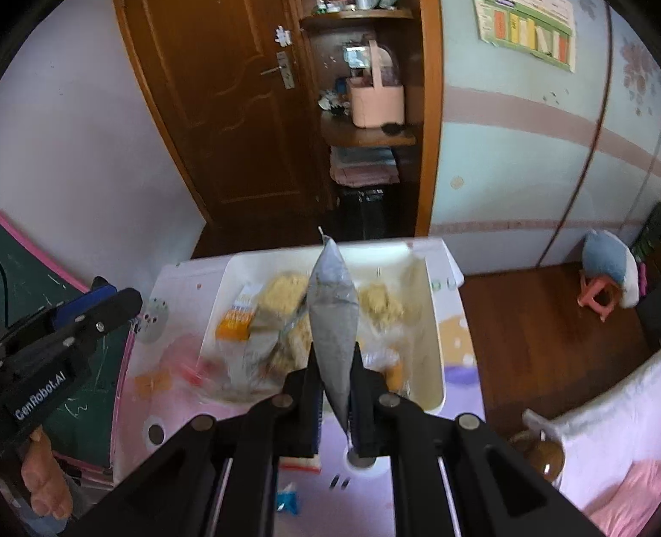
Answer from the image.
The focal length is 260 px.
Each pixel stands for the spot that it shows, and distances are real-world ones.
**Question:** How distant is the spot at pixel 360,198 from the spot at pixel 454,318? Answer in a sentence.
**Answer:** distance from the spot at pixel 454,318 to the spot at pixel 360,198 is roughly 833 mm

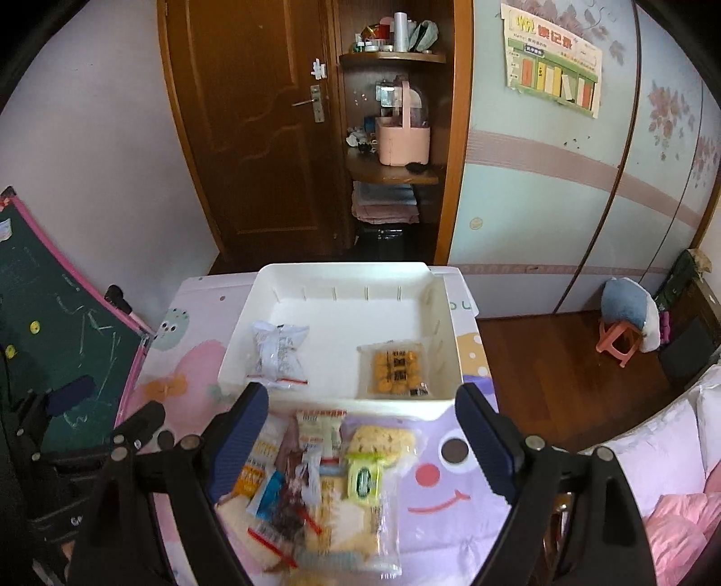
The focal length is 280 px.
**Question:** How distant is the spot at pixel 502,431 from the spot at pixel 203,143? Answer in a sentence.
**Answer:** distance from the spot at pixel 203,143 to the spot at pixel 502,431 is roughly 1669 mm

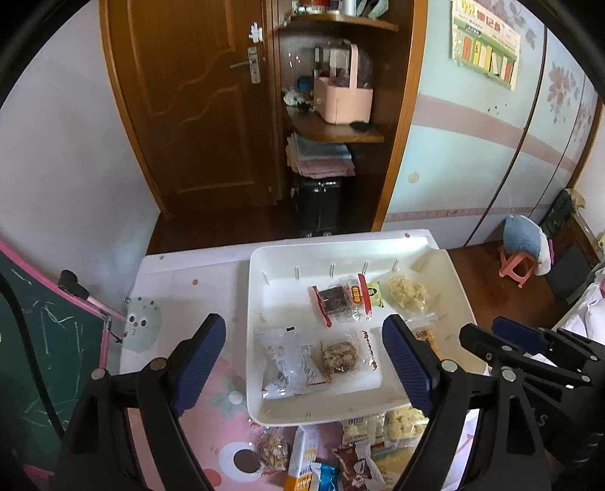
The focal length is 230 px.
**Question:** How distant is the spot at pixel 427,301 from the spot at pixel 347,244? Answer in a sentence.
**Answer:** distance from the spot at pixel 347,244 to the spot at pixel 427,301 is roughly 174 mm

